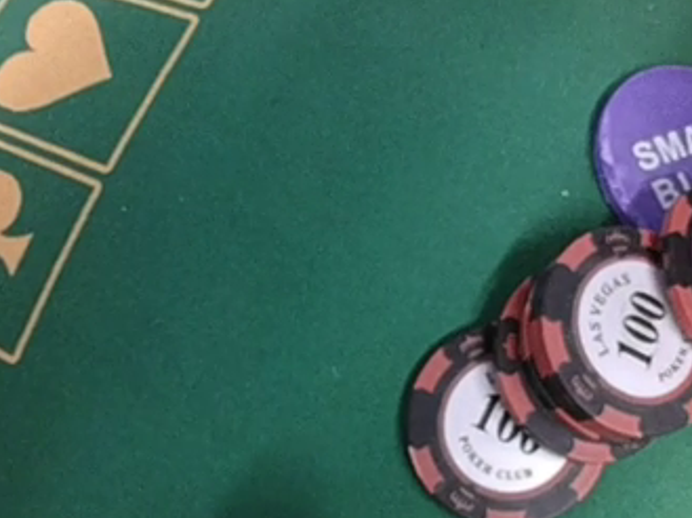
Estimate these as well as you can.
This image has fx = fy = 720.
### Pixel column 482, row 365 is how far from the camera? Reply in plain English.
It's 133 millimeters away.

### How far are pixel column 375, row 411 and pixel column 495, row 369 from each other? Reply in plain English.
Approximately 24 millimeters.

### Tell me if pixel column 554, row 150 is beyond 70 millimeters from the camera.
Yes.

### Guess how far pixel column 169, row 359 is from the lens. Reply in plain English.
It's 138 millimeters away.

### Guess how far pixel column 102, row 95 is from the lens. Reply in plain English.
The camera is 155 millimeters from pixel column 102, row 95.

